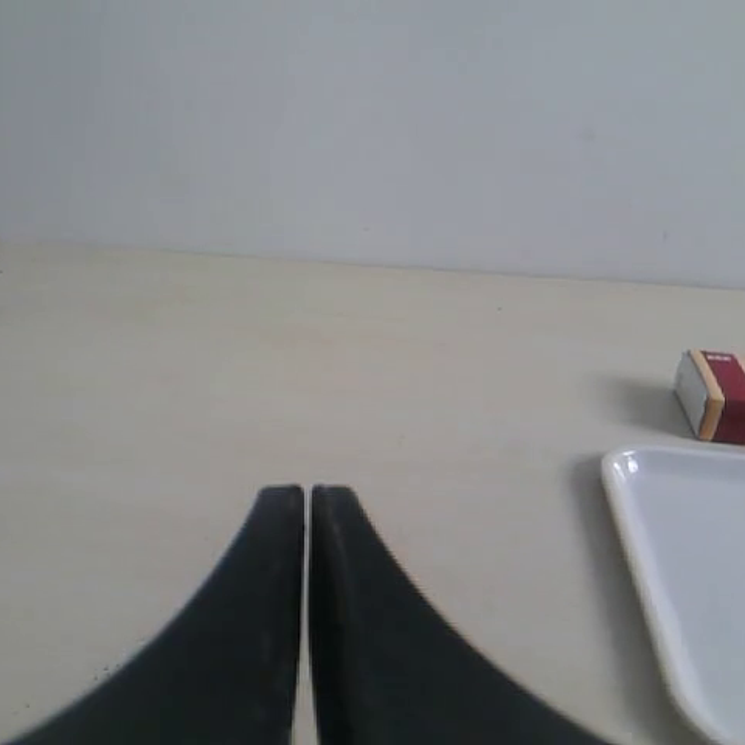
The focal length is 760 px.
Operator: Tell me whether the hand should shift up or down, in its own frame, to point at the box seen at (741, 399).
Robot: Down.
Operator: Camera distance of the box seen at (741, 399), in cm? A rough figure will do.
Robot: Approximately 45cm.
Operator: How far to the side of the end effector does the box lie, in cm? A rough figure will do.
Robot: Right 25cm.
